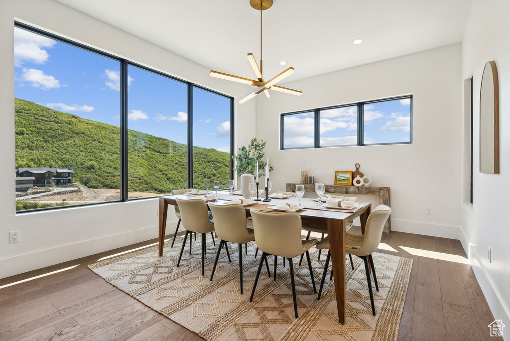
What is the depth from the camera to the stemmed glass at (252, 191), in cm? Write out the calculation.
Edges: (252, 182), (251, 199)
Physical span across the view ≈ 20.3 cm
Span in the image = sqrt((252 - 251)^2 + (199 - 182)^2) = 17 px
Focal length ≈ 250 px
Distance = focal length * physical span / span in the image = 250 * 20.3 / 17 = 298.5 cm
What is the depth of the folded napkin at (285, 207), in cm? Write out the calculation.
Edges: (270, 207), (301, 207)
Physical span across the view ≈ 27.2 cm
Span in the image = 301 - 270 = 31 px
Distance = focal length * physical span / span in the image = 250 * 27.2 / 31 = 219.4 cm
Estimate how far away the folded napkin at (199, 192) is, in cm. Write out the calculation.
Edges: (191, 191), (207, 192)
Physical span across the view ≈ 21.3 cm
Span in the image = sqrt((207 - 191)^2 + (192 - 191)^2) = 16 px
Distance = focal length * physical span / span in the image = 250 * 21.3 / 16 = 332.8 cm
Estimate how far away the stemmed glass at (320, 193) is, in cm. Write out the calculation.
Edges: (319, 182), (319, 206)
Physical span across the view ≈ 23.5 cm
Span in the image = 206 - 182 = 24 px
Distance = focal length * physical span / span in the image = 250 * 23.5 / 24 = 244.8 cm
